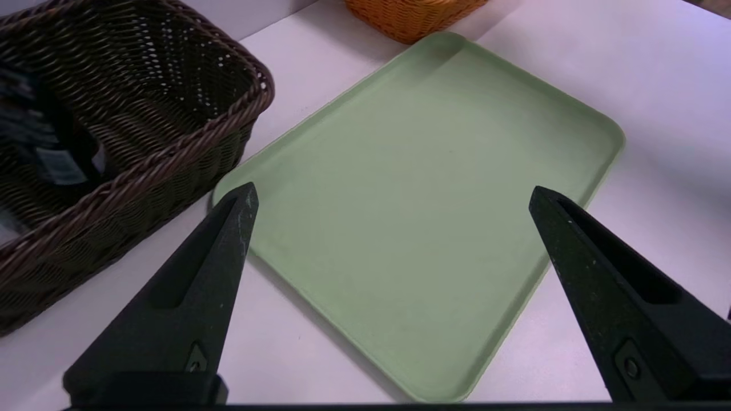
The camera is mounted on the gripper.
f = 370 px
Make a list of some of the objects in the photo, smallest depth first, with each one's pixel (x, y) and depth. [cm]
- black bottle: [64, 154]; 25.5 cm
- green tray: [397, 209]; 34.7 cm
- dark brown wicker basket: [175, 102]; 37.9 cm

